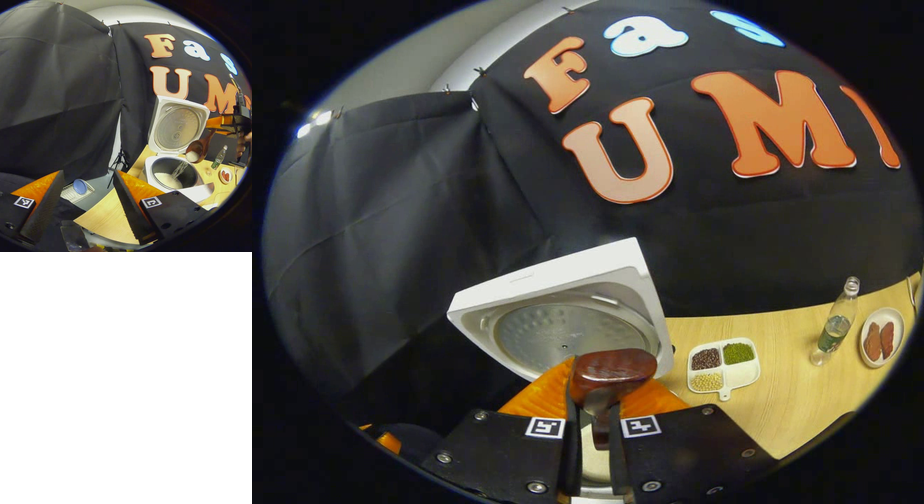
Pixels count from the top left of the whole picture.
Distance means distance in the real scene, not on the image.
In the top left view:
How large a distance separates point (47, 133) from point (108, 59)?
2.600ft

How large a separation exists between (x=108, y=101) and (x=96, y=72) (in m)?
0.290

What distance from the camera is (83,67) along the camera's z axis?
1.689ft

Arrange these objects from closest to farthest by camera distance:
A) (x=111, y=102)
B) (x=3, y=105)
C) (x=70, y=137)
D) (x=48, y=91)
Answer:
1. (x=3, y=105)
2. (x=48, y=91)
3. (x=70, y=137)
4. (x=111, y=102)

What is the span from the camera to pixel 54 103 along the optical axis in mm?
384

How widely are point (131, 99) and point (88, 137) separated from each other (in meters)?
0.582

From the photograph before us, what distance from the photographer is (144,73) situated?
0.908 meters

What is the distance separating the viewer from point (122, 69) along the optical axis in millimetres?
952

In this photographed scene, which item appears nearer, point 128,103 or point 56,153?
point 56,153

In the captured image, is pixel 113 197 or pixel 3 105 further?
pixel 113 197

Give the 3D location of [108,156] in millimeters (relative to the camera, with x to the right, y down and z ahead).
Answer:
(-194, 428, 1326)

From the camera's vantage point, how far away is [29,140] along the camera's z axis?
0.311 m

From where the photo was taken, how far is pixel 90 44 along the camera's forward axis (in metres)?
0.553

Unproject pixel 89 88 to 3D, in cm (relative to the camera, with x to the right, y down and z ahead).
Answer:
(-20.0, -25.2, 60.0)

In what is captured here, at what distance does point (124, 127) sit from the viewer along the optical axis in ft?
3.811

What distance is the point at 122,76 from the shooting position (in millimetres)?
985

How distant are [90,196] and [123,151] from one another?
0.798 metres

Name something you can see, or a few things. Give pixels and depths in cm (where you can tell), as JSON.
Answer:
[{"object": "open rice cooker", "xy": [172, 168], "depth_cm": 46.5}, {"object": "wooden spoon", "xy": [199, 149]}]
